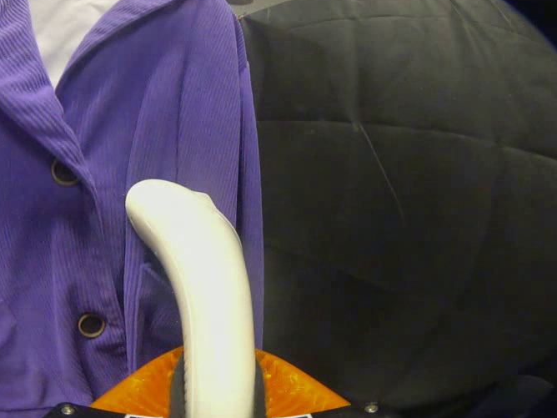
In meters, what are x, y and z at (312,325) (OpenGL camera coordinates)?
(0.101, -0.341, -0.649)

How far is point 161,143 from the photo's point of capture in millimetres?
168

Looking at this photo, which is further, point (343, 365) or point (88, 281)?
point (343, 365)

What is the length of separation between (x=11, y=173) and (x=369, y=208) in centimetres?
59.8

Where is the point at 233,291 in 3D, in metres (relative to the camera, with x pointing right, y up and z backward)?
(-0.019, -0.043, -0.119)

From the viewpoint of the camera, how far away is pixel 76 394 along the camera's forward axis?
0.394 feet

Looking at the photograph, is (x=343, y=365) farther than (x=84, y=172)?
Yes

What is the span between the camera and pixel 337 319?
610mm

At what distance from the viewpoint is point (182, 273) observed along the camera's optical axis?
11.8cm

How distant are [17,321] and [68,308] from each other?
0.156 ft

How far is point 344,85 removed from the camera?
63.7cm

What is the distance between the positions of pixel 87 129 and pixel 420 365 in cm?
74.8

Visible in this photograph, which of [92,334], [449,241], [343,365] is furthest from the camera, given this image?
[343,365]

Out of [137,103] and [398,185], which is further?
[398,185]

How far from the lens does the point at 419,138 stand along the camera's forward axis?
1.693 feet

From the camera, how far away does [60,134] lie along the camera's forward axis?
0.12m

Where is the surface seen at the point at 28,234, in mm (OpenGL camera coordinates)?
(-157, -15, -120)

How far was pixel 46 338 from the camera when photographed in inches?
4.75

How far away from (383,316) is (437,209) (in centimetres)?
28.6

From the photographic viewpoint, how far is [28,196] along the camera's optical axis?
11.7 cm

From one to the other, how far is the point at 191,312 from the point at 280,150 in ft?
2.24

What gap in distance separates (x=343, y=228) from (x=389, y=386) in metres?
0.49

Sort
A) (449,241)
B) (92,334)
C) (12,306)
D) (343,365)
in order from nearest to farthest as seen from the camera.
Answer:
1. (12,306)
2. (92,334)
3. (449,241)
4. (343,365)
